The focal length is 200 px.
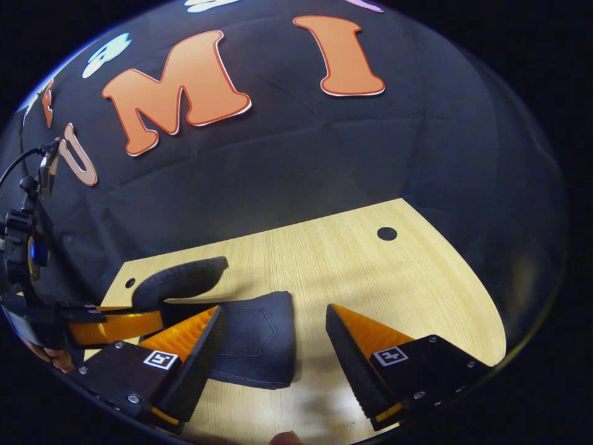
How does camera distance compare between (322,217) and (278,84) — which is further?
(322,217)

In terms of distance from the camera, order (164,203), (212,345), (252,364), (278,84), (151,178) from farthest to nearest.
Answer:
1. (164,203)
2. (151,178)
3. (278,84)
4. (252,364)
5. (212,345)

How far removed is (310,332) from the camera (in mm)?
303

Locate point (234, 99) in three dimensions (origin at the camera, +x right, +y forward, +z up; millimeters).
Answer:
(-118, 323, 297)

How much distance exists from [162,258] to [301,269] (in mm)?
531

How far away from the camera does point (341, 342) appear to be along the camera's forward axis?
104 mm

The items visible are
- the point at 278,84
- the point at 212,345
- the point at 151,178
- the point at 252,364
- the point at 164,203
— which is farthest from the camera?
the point at 164,203

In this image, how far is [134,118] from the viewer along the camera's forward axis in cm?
28.7

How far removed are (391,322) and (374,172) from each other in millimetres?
432

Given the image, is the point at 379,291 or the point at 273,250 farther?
the point at 273,250

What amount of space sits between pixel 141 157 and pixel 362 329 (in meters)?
0.583

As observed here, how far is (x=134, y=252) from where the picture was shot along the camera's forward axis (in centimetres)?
60.8

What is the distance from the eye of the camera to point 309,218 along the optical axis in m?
0.601

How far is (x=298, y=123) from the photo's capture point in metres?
0.389

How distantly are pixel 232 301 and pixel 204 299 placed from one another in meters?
0.086

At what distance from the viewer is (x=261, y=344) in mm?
281

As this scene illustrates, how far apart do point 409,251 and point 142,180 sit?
0.734 m

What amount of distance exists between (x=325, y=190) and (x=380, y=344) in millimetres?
485

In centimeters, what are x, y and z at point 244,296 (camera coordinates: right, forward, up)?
(-11.6, 41.2, -19.3)

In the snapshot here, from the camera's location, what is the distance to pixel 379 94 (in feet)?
1.144

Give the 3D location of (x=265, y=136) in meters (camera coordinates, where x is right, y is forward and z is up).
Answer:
(-0.063, 0.400, 0.218)

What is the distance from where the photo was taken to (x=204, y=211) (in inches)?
20.58
